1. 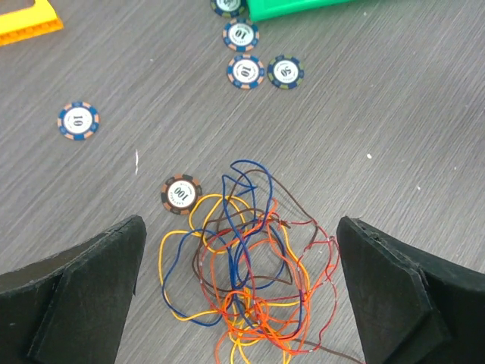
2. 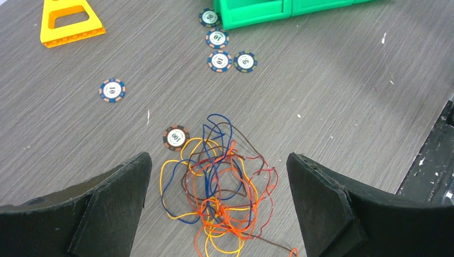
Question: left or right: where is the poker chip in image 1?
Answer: left

